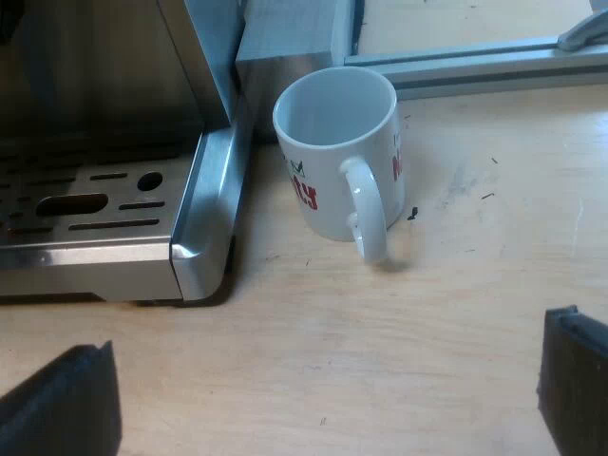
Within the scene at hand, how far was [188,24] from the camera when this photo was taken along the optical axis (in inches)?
15.30

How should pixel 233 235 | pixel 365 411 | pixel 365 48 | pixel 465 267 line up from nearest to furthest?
pixel 365 411
pixel 465 267
pixel 233 235
pixel 365 48

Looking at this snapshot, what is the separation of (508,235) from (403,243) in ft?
0.236

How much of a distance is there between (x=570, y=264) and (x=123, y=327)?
1.004ft

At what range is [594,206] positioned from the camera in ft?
1.335

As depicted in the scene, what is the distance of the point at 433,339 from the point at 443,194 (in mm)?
125

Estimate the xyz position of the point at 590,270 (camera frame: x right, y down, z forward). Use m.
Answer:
(0.178, 0.020, 0.375)

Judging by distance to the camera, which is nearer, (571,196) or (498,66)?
(571,196)

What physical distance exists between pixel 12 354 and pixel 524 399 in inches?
13.51

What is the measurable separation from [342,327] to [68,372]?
30.0cm

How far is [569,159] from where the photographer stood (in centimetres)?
44.0

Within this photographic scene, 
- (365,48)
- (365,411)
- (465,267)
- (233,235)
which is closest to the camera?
(365,411)

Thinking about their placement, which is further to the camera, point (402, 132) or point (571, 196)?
point (402, 132)

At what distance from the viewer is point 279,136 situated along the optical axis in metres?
0.370

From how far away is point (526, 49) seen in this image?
49.3 cm

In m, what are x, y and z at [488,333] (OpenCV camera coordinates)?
(0.108, 0.059, 0.358)

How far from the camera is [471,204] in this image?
0.428 meters

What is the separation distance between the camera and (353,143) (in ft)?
1.160

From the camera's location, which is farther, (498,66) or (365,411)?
(498,66)

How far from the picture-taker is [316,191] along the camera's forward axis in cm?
38.8

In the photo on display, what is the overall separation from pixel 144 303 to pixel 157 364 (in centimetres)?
5.4

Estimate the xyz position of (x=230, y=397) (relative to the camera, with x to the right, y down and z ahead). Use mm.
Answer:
(-51, 99, 363)

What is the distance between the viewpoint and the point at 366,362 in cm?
36.1
